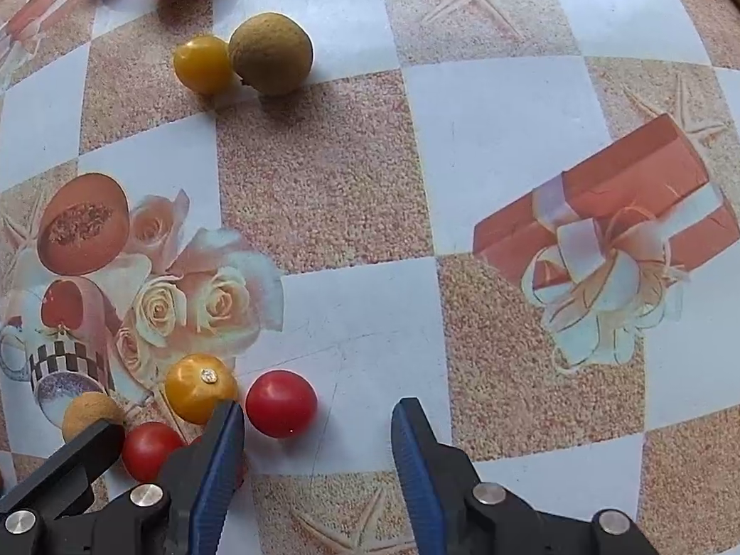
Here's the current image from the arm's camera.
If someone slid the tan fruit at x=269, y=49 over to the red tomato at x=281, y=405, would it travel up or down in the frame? down
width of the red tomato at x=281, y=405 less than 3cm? yes
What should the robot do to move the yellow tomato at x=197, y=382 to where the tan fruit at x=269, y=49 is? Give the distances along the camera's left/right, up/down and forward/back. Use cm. 2.1cm to the right / 10.0cm up / 0.8cm back
